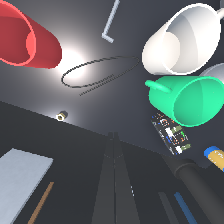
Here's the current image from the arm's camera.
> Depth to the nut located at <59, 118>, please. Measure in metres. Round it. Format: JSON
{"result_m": 0.26}
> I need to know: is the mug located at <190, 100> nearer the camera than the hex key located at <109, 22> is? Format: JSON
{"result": false}
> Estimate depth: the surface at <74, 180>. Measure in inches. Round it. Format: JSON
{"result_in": 61}
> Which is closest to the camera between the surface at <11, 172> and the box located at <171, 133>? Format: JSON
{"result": "box located at <171, 133>"}
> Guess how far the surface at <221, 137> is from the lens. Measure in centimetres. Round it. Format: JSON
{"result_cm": 30}
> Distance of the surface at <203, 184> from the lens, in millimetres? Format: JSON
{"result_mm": 269}
